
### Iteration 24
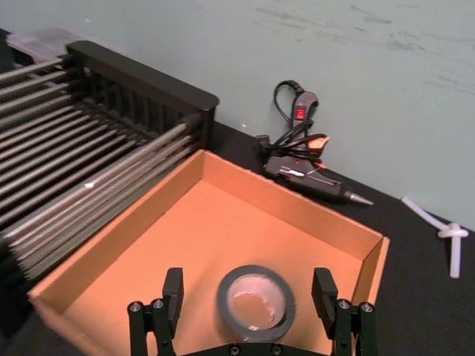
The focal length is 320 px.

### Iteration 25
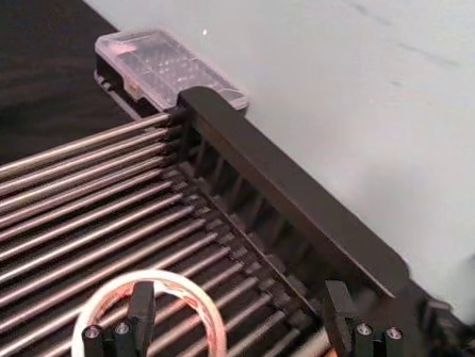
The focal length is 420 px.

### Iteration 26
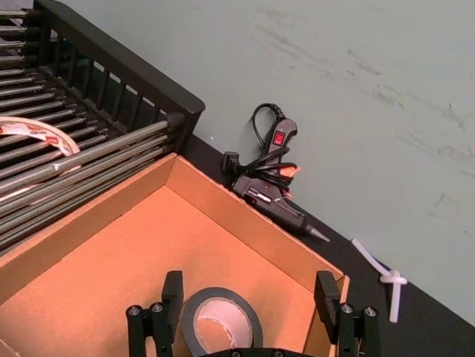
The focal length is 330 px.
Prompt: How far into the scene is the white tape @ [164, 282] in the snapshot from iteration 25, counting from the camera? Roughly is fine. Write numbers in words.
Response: Twenty-nine centimetres.

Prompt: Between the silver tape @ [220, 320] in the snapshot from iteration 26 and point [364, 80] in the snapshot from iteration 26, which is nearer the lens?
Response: The silver tape @ [220, 320] in the snapshot from iteration 26.

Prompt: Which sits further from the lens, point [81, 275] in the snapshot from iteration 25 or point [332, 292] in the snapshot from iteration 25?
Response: Point [81, 275] in the snapshot from iteration 25.

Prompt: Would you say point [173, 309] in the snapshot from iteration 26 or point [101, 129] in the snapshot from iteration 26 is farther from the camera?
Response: Point [101, 129] in the snapshot from iteration 26.

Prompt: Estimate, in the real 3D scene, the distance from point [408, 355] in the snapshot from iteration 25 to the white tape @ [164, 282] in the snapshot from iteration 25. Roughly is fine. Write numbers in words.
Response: Nineteen centimetres.

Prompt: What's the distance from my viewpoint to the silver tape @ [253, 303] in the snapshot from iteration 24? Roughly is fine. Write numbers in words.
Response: Twenty-six centimetres.

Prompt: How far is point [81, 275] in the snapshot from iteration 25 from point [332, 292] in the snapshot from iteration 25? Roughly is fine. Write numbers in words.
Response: Twenty centimetres.

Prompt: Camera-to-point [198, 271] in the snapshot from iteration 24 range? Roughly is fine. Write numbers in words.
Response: Twenty-eight centimetres.

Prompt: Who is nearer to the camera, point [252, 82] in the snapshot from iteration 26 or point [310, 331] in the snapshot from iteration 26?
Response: Point [310, 331] in the snapshot from iteration 26.

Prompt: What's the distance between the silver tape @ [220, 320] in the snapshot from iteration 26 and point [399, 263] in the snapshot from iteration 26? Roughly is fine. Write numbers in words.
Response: Twenty-five centimetres.

